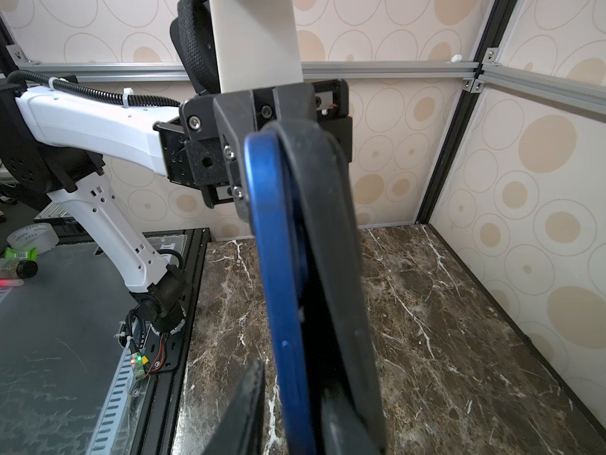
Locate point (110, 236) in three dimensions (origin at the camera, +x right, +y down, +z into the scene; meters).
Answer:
(-0.295, 0.013, 0.373)

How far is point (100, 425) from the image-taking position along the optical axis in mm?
408

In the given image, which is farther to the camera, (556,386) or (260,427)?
(556,386)

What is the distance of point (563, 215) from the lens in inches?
20.64

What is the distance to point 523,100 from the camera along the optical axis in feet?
1.893

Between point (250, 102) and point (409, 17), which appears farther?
point (409, 17)

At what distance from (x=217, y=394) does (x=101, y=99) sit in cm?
46.0

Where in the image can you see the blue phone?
[280, 256]

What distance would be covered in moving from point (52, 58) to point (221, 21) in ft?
2.078

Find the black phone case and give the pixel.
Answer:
(335, 256)

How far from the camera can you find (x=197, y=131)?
0.143 m

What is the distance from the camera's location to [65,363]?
47.4 centimetres

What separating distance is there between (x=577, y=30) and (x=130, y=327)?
0.995 m

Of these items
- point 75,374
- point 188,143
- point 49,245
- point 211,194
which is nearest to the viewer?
point 188,143

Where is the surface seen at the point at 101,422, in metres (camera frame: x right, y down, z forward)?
(-0.339, 0.306, 0.410)

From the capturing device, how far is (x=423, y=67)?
2.024 ft

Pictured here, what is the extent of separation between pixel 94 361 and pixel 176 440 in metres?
0.230

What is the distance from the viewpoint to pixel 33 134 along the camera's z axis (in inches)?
10.46

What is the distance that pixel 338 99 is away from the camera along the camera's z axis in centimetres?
15.4
